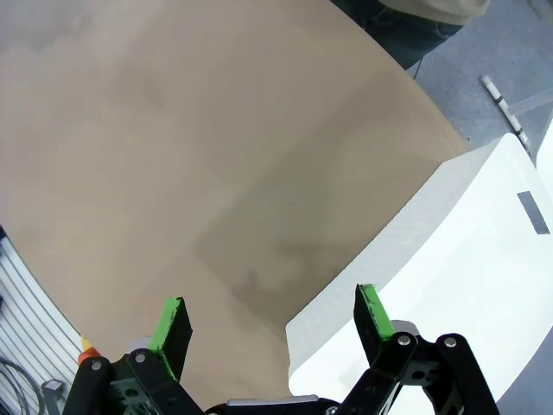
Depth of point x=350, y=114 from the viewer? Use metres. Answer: I'd estimate 0.361 metres.
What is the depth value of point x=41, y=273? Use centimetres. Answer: Point x=41, y=273 sits about 39.8 centimetres away.
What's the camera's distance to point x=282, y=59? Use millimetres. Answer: Maybe 371 millimetres.
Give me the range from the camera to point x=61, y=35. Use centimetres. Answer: The camera is 43.7 centimetres from point x=61, y=35.
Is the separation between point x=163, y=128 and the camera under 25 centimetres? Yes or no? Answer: No
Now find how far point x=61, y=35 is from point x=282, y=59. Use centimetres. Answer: ~45.0 centimetres
